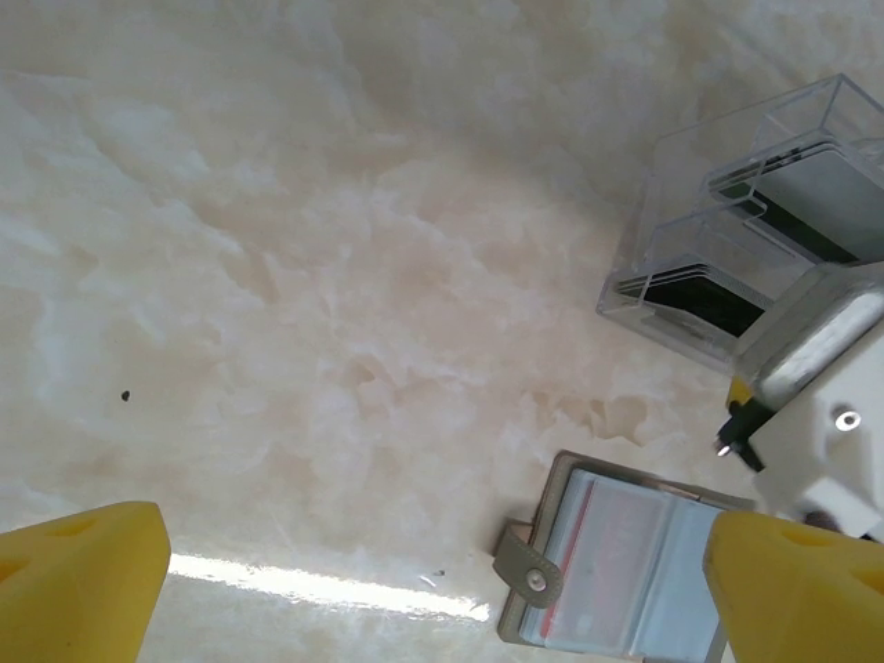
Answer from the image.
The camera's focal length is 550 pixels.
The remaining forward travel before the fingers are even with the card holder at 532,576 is 11.7 cm.
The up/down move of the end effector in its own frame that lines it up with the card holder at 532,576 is 14.9 cm down.
